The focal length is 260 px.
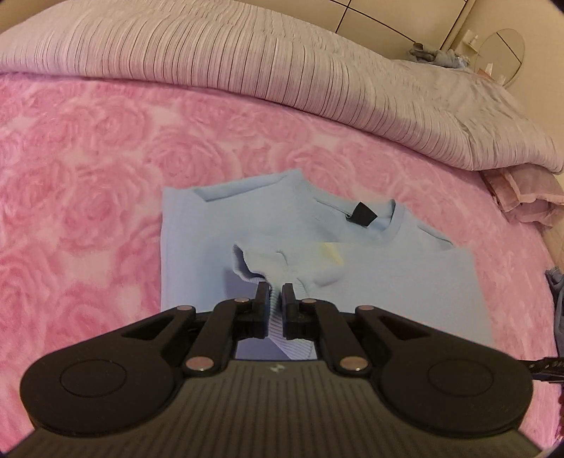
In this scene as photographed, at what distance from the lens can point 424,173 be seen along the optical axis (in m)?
0.48

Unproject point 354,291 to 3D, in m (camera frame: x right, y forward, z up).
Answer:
(0.078, 0.251, -0.059)

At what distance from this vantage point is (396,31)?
123.8 cm

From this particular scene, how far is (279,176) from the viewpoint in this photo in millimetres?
301

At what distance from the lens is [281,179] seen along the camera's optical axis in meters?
0.30

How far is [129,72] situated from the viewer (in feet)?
1.15

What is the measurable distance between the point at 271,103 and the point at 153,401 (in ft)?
1.54

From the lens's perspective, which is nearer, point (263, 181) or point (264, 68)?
point (263, 181)

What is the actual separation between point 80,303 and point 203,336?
171 millimetres

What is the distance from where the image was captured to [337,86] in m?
0.41

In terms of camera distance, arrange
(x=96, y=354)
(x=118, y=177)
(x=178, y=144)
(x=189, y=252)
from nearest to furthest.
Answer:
(x=96, y=354) < (x=189, y=252) < (x=118, y=177) < (x=178, y=144)

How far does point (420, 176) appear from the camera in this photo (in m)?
0.46

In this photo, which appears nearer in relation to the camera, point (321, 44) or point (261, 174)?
point (261, 174)

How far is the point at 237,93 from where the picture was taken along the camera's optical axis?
0.42m

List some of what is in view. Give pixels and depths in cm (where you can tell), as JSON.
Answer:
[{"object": "pink rose bedspread", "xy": [88, 197], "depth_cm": 22.9}, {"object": "round mirror", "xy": [500, 56]}, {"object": "light blue sweatshirt", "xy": [370, 282], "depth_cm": 26.5}, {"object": "striped grey-pink duvet", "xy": [282, 67], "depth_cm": 37.9}]

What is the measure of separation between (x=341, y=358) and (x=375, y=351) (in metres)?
0.02

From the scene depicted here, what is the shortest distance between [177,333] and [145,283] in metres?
0.15

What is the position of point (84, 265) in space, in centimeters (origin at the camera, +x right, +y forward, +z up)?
(-17.1, 19.0, -3.0)
